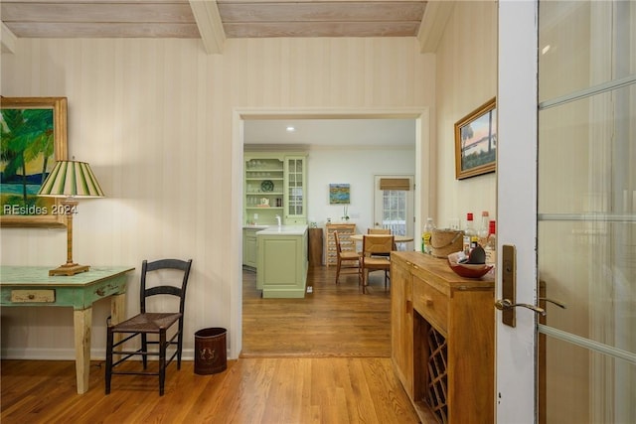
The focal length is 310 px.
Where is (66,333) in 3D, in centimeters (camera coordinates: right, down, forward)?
(-212, 102, 266)

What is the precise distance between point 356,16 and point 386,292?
363cm

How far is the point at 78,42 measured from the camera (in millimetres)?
2643

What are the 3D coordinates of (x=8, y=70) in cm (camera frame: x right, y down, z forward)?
(-261, -119, 266)

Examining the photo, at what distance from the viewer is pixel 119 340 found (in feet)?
8.61

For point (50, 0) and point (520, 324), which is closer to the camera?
point (520, 324)

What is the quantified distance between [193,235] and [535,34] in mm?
2537

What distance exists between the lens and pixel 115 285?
2463 mm

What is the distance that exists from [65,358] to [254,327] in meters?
1.62

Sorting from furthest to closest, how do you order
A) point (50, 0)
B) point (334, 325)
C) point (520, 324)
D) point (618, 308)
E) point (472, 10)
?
point (334, 325)
point (50, 0)
point (472, 10)
point (520, 324)
point (618, 308)

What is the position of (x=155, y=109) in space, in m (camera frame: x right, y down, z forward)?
(-1.37, -0.86, 2.65)

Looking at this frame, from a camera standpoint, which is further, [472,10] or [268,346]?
[268,346]

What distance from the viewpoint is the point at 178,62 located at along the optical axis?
264 cm

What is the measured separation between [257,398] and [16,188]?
260 centimetres

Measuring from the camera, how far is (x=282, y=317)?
367 cm

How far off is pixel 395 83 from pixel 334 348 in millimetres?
2379

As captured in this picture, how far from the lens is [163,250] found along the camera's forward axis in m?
2.67

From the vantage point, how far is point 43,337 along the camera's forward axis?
8.73 ft

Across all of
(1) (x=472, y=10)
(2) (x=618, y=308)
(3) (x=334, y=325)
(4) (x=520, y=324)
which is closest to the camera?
(2) (x=618, y=308)

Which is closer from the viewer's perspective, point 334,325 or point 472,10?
point 472,10

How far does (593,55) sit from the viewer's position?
0.94 meters

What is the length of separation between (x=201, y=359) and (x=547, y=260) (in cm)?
237

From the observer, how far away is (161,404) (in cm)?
204
